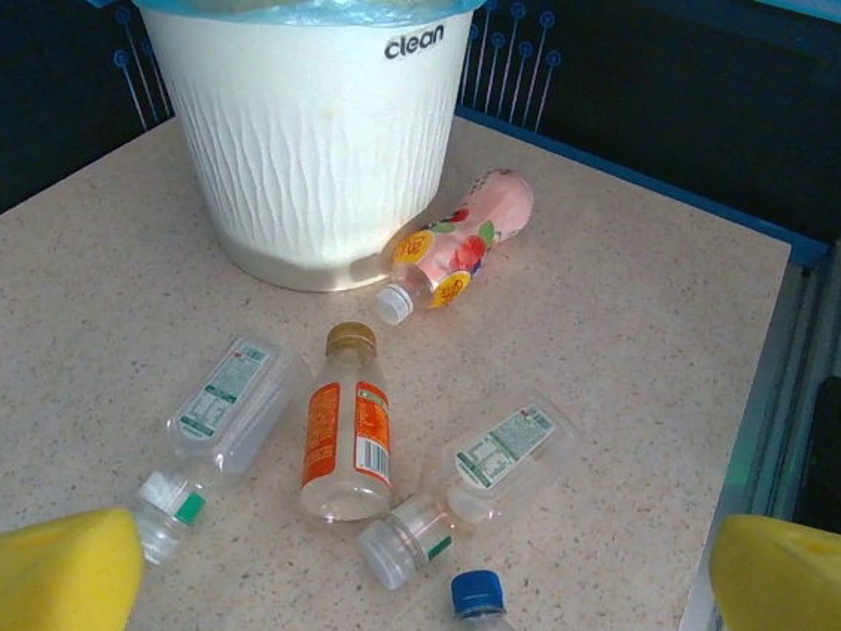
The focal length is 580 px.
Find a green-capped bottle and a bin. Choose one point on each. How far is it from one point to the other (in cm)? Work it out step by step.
Green-capped bottle: pixel (222, 415), depth ~ 38.1 cm
Bin: pixel (311, 140), depth ~ 41.2 cm
Difference across the image ~ 19.9 cm
Depth difference = 41.2 - 38.1 = 3.1 cm
Straight-line distance = sqrt(difference across the image**2 + depth difference**2) = sqrt(19.9**2 + 3.1**2) = 20.1 cm
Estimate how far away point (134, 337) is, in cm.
49.4
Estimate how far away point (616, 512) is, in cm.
41.9
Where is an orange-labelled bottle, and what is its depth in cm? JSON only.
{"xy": [344, 450], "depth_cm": 36.6}
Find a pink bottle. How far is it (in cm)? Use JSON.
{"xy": [463, 241], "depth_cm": 50.5}
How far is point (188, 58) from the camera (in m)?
0.380
